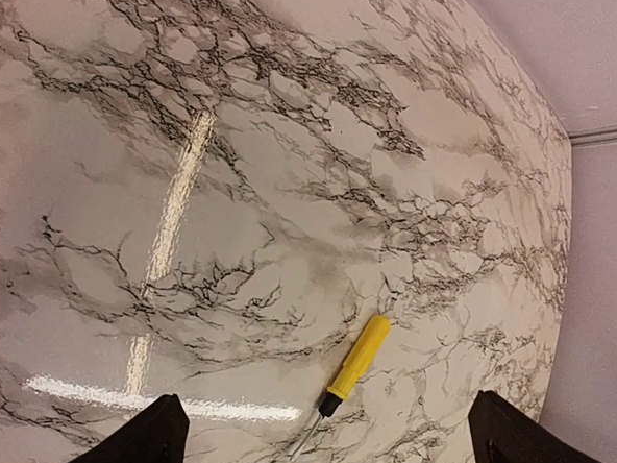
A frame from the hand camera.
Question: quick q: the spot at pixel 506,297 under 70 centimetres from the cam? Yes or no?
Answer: Yes

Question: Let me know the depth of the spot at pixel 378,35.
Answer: Along the camera's viewing axis, the spot at pixel 378,35 is 32.3 centimetres out.

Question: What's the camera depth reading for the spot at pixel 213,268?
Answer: In camera coordinates, the spot at pixel 213,268 has a depth of 23.2 centimetres.

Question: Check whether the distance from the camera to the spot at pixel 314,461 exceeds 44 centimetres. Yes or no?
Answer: No

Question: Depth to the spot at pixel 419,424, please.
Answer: Along the camera's viewing axis, the spot at pixel 419,424 is 34.5 centimetres out.

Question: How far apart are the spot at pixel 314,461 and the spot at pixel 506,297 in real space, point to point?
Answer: From the spot at pixel 314,461 to the spot at pixel 506,297 it is 35.3 centimetres.

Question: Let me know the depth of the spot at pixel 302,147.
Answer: The range from the camera to the spot at pixel 302,147 is 27.2 centimetres.

